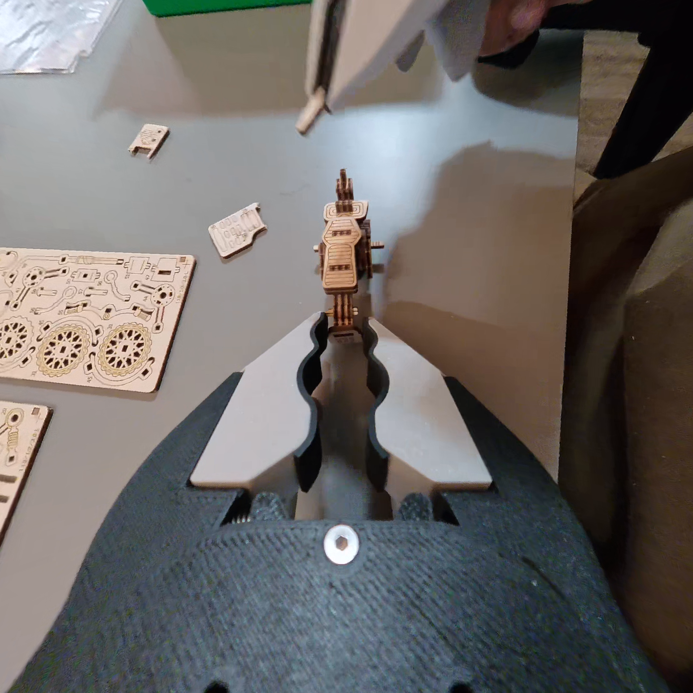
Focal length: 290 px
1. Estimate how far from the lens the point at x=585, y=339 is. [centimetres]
15.4 centimetres
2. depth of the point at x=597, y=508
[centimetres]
13.1 centimetres
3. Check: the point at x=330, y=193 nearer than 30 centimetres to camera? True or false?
true
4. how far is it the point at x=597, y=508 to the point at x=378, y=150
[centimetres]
24.1 centimetres
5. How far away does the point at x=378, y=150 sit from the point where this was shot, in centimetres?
20.5 centimetres
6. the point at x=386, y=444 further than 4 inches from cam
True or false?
false
